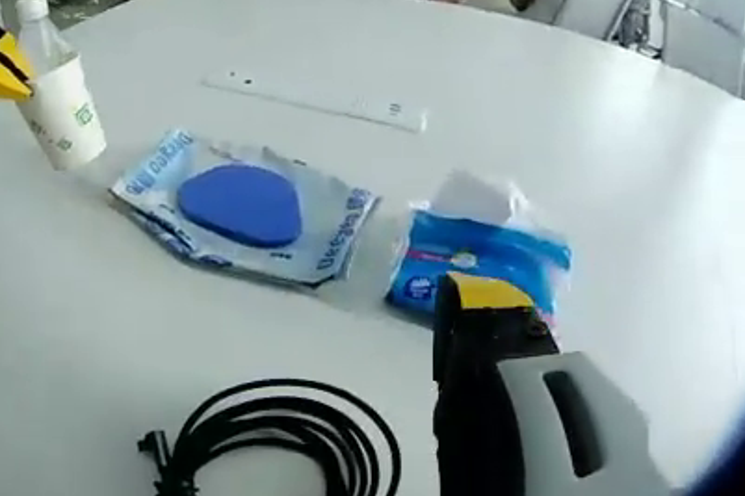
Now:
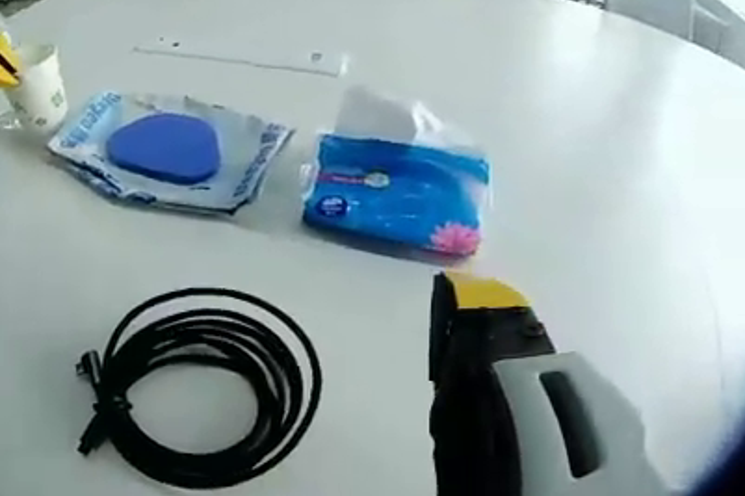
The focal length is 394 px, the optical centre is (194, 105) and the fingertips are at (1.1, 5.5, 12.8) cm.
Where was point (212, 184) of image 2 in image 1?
[293, 253]
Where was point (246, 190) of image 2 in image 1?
[332, 264]
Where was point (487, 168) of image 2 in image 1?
[570, 254]
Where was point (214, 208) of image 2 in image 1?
[296, 281]
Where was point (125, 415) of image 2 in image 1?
out of view
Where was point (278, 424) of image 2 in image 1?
out of view
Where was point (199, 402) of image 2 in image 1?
[268, 485]
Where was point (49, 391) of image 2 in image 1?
[108, 464]
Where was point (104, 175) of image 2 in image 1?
[175, 230]
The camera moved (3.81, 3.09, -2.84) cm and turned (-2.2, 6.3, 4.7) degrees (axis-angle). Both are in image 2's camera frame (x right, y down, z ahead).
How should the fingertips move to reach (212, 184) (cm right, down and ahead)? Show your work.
In image 1: (293, 253)
Lens distortion: too large to triangulate
Depth ≈ 31.6 cm
Right of the camera = (x - centre x) × depth / focal length = (212 - 194) × 31.6 / 394 = 1.4 cm
Down from the camera = (y - centre y) × depth / focal length = (184 - 105) × 31.6 / 394 = 6.3 cm
From the fingertips = (right, down, depth) - fingertips = (1.4, 6.3, 31.6) - (1.1, 5.5, 12.8) = (0.3, 0.8, 18.8) cm
If I closed now, would that point be between the fingertips? no
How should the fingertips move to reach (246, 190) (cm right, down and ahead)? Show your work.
In image 1: (332, 264)
Lens distortion: too large to triangulate
Depth ≈ 28.7 cm
Right of the camera ≈ 3.9 cm
Down from the camera ≈ 6.3 cm
From the fingertips = (right, down, depth) - fingertips = (3.9, 6.3, 28.7) - (1.1, 5.5, 12.8) = (2.8, 0.8, 15.9) cm
If I closed now, would that point be between the fingertips? no
